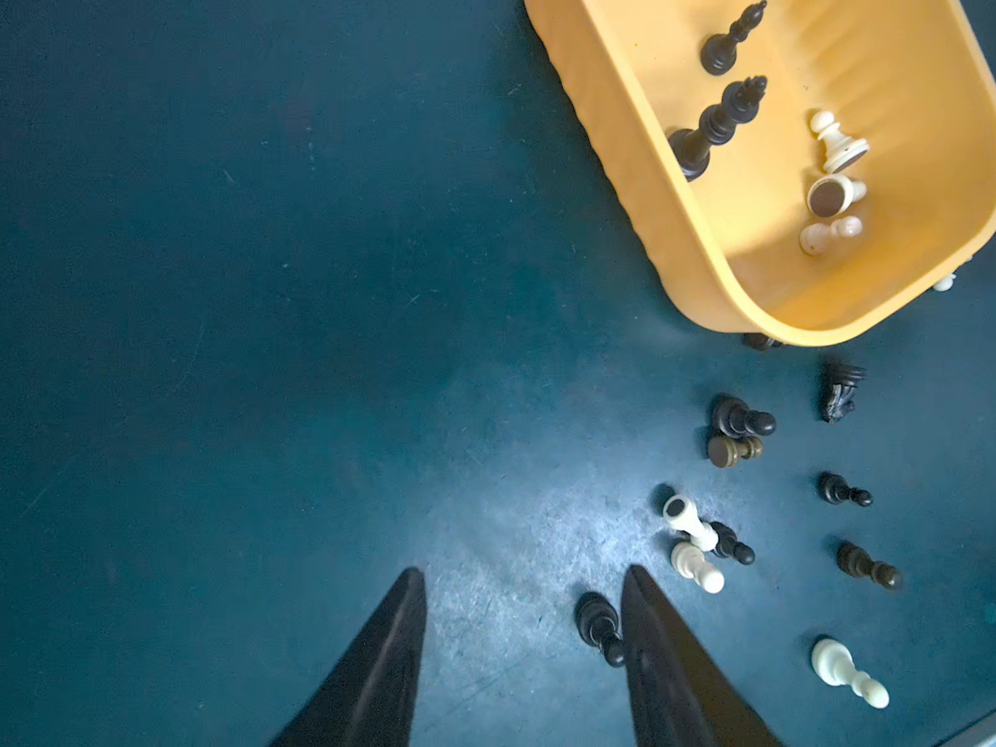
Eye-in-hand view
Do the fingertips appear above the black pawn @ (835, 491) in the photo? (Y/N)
N

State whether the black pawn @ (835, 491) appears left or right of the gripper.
right

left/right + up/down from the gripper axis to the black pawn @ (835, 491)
right 17.4 cm; down 7.6 cm

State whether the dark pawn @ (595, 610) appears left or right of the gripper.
right

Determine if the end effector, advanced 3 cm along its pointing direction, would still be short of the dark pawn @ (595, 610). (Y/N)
Y

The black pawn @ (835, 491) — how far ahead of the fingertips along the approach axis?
11.4 cm

